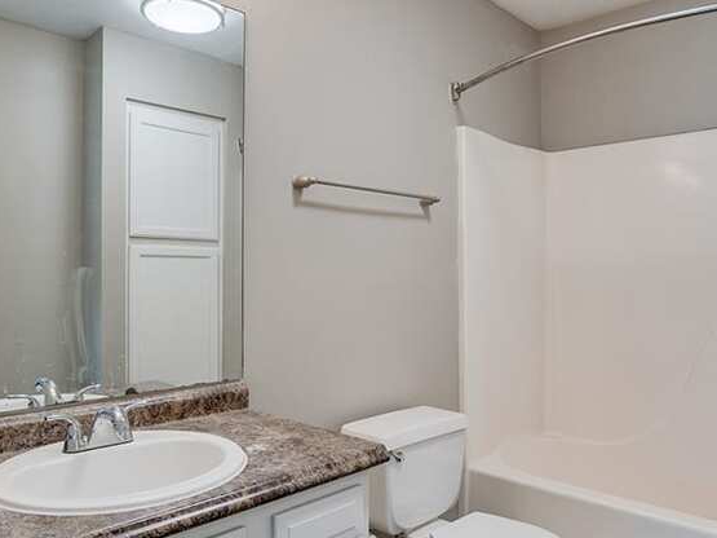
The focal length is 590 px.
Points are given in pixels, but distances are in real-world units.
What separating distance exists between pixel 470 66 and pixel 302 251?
1.32 m

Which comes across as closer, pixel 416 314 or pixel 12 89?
pixel 12 89

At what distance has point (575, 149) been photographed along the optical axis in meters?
3.02

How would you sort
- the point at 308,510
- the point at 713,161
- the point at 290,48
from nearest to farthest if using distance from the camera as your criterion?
the point at 308,510
the point at 290,48
the point at 713,161

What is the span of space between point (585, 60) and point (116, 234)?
8.38 feet

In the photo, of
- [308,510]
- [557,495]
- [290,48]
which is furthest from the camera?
[557,495]

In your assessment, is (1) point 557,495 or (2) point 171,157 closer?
(2) point 171,157

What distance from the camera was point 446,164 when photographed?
248 cm

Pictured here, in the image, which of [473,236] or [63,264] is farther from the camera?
[473,236]

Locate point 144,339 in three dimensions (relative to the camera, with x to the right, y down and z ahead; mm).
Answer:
(-545, 179, 1526)

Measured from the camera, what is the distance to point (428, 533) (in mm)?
1979

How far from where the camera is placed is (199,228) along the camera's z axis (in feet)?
5.33

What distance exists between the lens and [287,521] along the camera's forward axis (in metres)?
1.14

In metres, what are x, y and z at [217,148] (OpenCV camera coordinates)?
(-0.39, -0.33, 1.65)

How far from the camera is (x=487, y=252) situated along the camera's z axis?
8.70 ft

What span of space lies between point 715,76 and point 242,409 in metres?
2.49

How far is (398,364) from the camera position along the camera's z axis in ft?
7.33

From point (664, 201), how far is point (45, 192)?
8.22ft

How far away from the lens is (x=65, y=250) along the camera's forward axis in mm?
1387

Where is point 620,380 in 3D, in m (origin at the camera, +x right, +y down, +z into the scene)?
(1.26, 0.54, 2.81)

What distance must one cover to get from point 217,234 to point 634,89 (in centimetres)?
226

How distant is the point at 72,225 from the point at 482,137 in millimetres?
1802

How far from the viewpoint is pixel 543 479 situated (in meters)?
2.34
